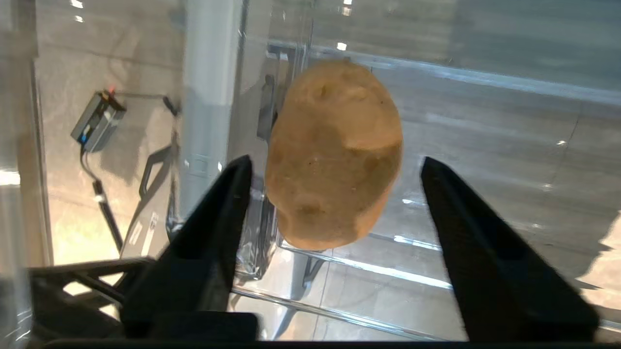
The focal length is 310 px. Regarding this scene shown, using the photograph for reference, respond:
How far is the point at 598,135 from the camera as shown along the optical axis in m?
0.18

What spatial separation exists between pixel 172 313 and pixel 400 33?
18.6cm

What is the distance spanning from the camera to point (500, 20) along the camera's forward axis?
6.79 inches

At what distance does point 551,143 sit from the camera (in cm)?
18.7

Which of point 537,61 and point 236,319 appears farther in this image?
point 537,61

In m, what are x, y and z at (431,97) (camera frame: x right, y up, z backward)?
(0.073, 0.049, -0.195)

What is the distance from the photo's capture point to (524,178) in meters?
0.20

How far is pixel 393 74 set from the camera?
19.6 centimetres

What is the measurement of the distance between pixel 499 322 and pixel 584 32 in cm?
17.5

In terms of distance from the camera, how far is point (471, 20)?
0.577 feet

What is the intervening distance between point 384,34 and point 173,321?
18.5cm

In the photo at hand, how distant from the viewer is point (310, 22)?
0.646 feet

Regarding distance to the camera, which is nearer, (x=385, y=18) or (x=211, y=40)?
(x=211, y=40)

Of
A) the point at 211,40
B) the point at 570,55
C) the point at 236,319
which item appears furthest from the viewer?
the point at 570,55

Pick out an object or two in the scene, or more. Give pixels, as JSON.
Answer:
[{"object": "potato", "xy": [335, 154]}]

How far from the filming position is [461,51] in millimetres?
182

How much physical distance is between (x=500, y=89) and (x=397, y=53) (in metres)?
0.06

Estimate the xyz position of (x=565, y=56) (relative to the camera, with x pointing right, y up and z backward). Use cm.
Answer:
(13.8, 6.6, -17.1)
